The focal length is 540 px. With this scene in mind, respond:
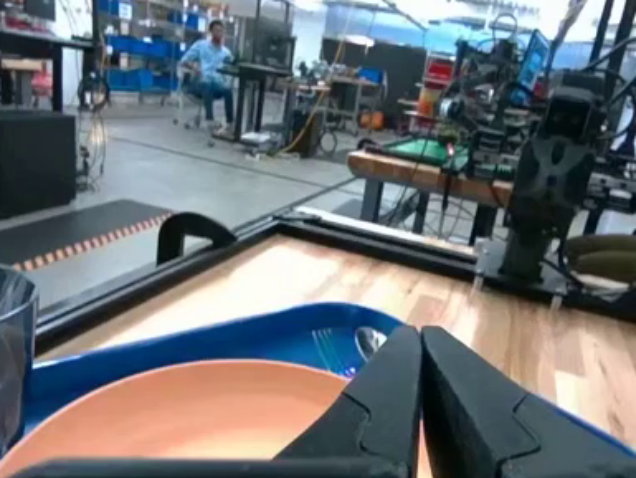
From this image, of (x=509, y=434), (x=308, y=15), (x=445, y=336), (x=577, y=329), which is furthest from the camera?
(x=308, y=15)

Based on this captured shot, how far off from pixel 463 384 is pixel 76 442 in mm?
298

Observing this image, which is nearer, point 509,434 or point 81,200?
point 509,434

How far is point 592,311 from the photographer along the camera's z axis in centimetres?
67.6

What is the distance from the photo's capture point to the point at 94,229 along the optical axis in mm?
3086

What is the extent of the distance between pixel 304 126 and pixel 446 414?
5.506m

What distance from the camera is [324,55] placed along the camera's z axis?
541.9cm

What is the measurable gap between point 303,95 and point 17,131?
3071 millimetres

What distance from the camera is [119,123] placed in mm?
5804

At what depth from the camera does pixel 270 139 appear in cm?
556.6

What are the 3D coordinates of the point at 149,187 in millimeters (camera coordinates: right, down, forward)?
(-1197, -364, 4017)

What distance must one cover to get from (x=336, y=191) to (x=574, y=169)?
3.989m

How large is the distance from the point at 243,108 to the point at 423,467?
5.556 metres

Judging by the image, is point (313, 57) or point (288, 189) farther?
point (313, 57)

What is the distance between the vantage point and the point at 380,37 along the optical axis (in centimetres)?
525.4

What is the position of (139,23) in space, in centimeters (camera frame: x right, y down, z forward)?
(-169.7, -206.6, 542.6)

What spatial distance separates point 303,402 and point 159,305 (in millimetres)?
228

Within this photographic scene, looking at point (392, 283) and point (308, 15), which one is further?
point (308, 15)

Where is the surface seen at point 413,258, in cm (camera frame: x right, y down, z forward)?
(13.9, 2.9, 75.8)

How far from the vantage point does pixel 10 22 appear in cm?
373.0

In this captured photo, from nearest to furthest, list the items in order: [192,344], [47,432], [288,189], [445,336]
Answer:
[445,336]
[47,432]
[192,344]
[288,189]

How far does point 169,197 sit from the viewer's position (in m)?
3.850

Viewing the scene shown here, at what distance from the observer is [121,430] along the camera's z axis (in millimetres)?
337
